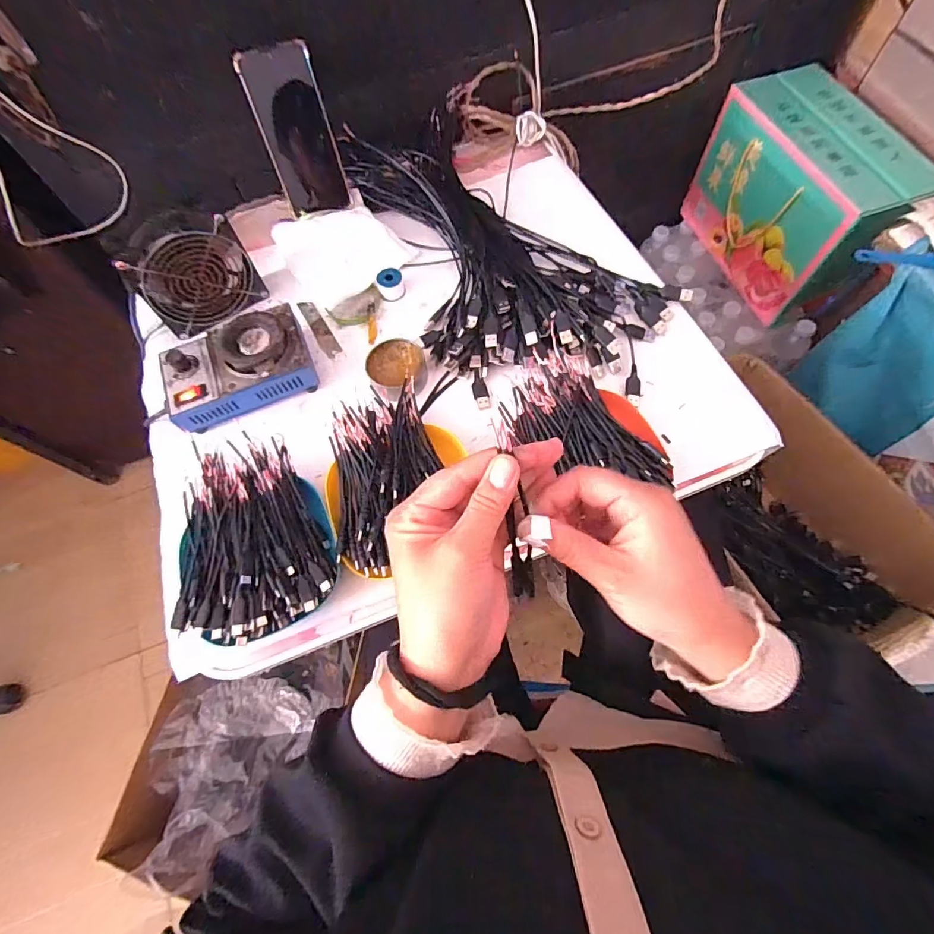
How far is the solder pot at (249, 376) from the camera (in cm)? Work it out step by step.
Edges: (165, 397), (307, 343)
Real size across the line of sight ≈ 16.3 cm
Size in pixels = √((307 − 165)² + (397 − 343)²) = 152 px
Focal length ≈ 470 px
Depth = focal length × real size / size in pixels = 470 × 16.3 / 152 = 50.4 cm
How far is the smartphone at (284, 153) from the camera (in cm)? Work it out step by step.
Edges: (267, 46), (315, 210)
Real size across the line of sight ≈ 20.3 cm
Size in pixels = √((315 − 267)² + (210 − 46)²) = 171 px
Depth = focal length × real size / size in pixels = 470 × 20.3 / 171 = 55.8 cm
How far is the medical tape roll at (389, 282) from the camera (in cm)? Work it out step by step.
Edges: (390, 267), (390, 302)
Real size across the line of sight ≈ 4.1 cm
Size in pixels = 302 − 267 = 35 px
Depth = focal length × real size / size in pixels = 470 × 4.1 / 35 = 55.1 cm
